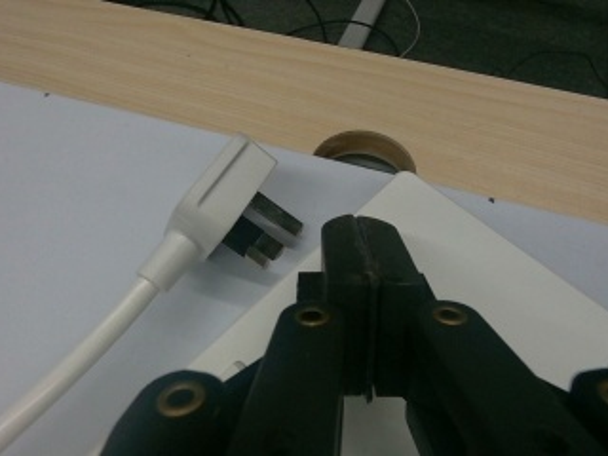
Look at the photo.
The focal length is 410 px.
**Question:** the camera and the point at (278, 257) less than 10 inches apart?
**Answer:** Yes

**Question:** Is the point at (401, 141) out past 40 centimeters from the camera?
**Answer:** No

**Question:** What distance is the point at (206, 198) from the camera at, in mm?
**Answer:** 117 millimeters

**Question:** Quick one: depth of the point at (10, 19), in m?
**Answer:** 0.254 meters

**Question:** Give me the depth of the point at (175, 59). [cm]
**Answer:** 23.4 centimeters

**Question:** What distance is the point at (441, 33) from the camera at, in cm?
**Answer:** 121.3 centimeters

